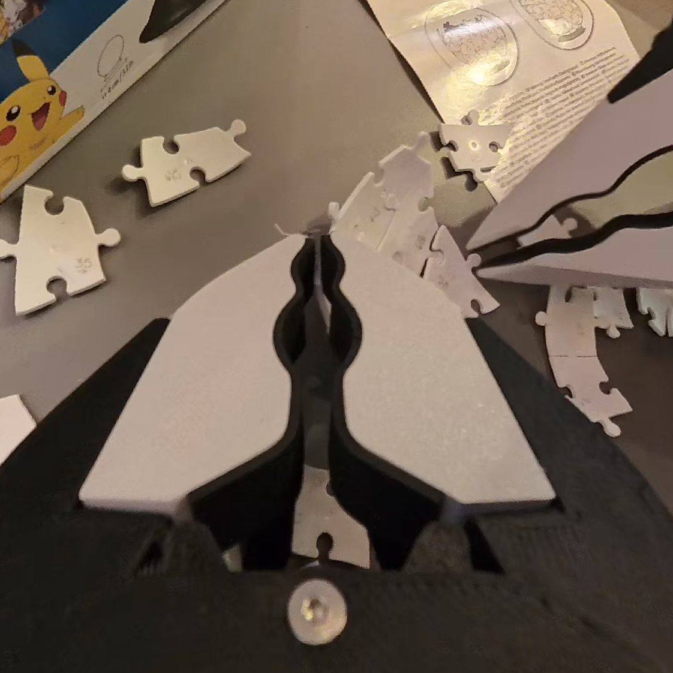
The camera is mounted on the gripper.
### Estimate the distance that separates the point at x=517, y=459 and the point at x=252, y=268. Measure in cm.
6.5

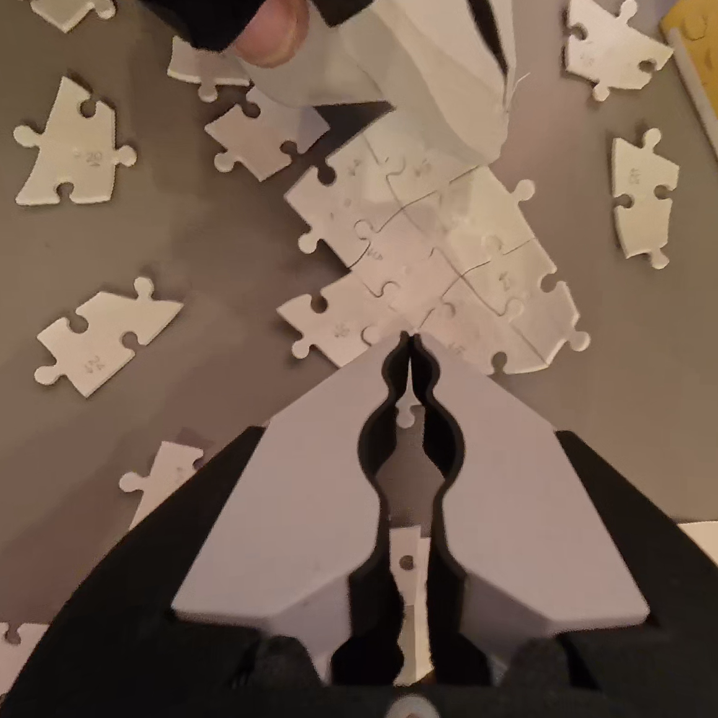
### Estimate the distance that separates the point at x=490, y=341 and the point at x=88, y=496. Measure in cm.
13.5

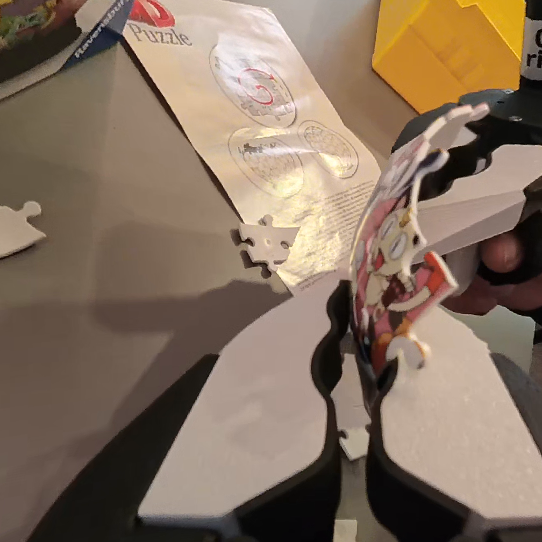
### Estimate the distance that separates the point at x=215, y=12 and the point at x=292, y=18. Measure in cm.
8.8

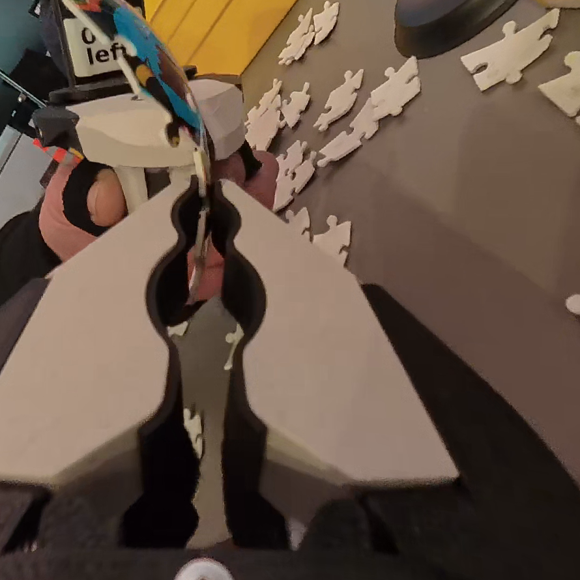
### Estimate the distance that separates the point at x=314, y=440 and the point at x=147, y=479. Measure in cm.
2.4

